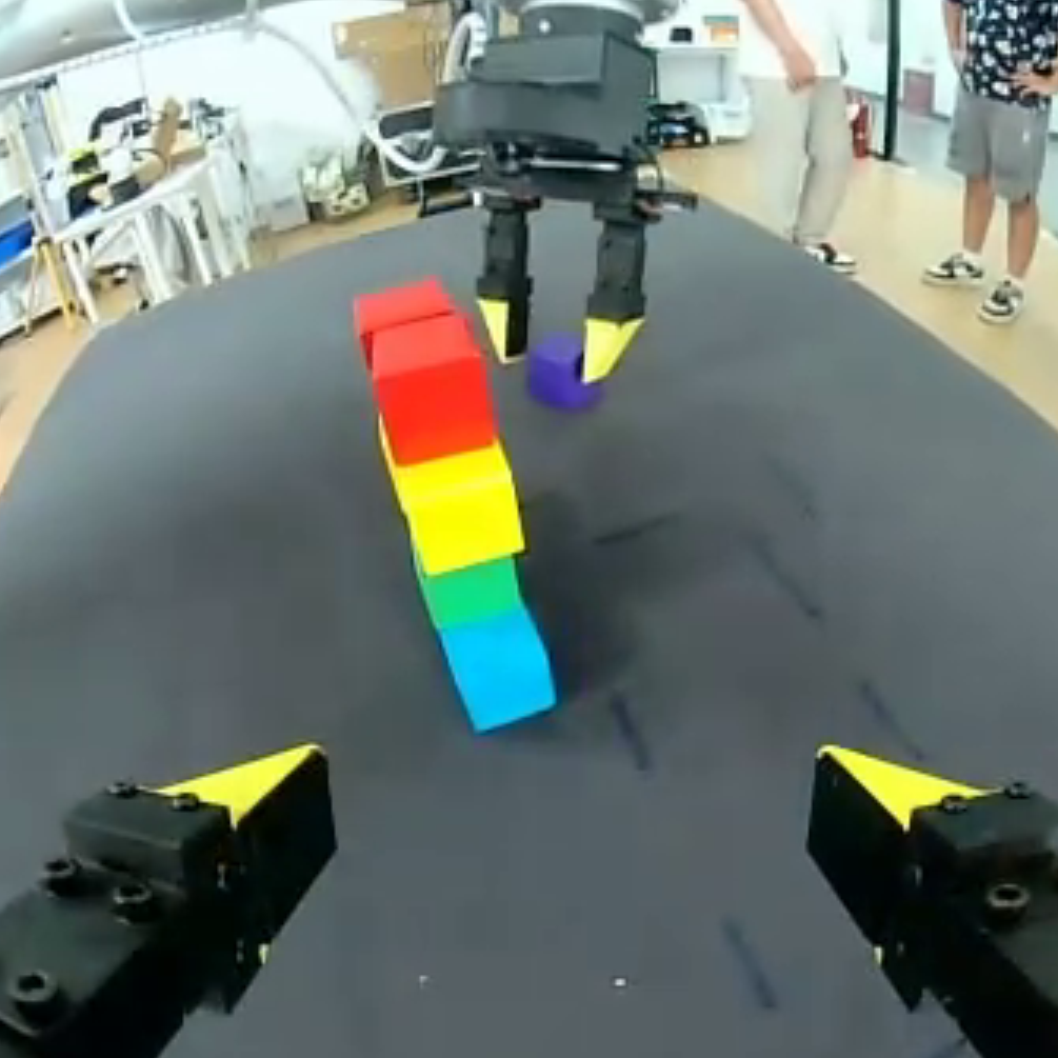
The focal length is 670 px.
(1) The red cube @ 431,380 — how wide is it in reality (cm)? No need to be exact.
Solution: Looks like 3 centimetres.
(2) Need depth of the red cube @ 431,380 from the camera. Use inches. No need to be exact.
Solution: It's 7 inches away.
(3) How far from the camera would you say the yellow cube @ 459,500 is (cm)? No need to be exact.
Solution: 18 centimetres.
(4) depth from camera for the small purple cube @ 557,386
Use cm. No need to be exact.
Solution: About 35 centimetres.
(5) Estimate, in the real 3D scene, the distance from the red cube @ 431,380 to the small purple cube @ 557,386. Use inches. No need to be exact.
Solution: I get 7 inches.
